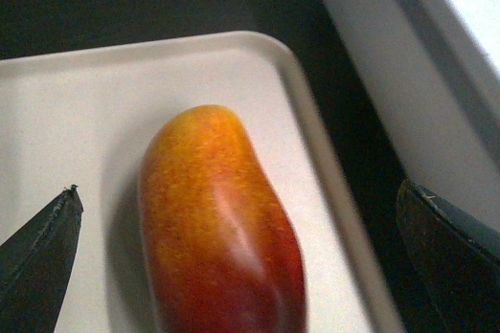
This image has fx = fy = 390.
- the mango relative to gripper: left 0 cm, then down 3 cm, then forward 2 cm
